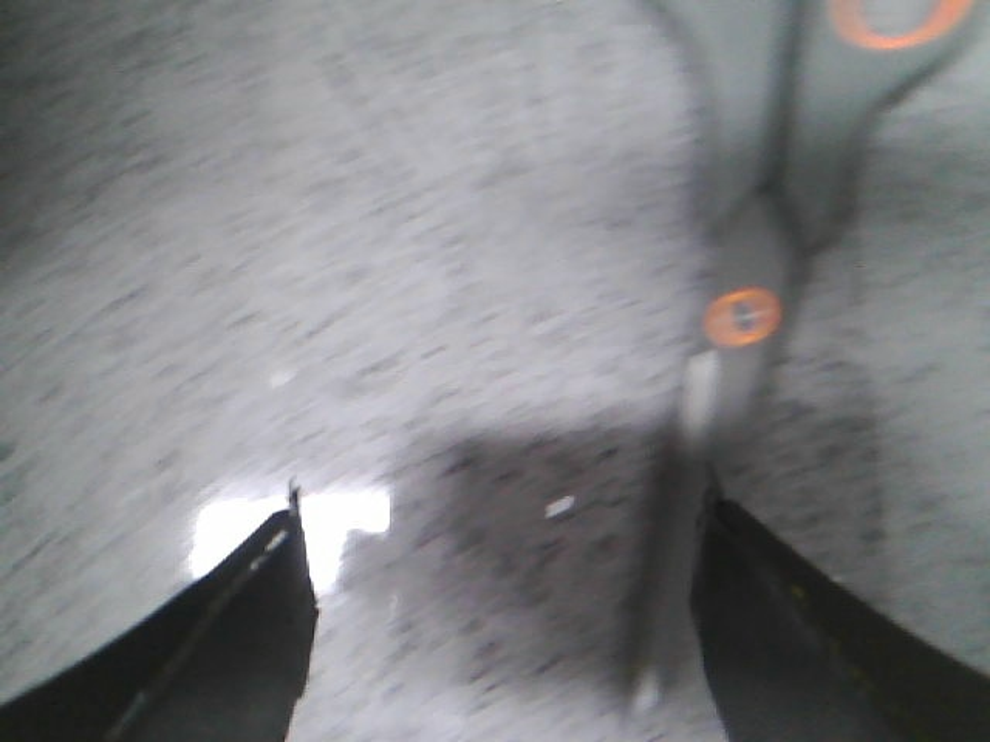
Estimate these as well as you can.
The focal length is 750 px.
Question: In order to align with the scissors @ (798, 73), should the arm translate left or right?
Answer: Right.

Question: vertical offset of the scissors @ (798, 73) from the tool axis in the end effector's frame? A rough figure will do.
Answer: Up 7 centimeters.

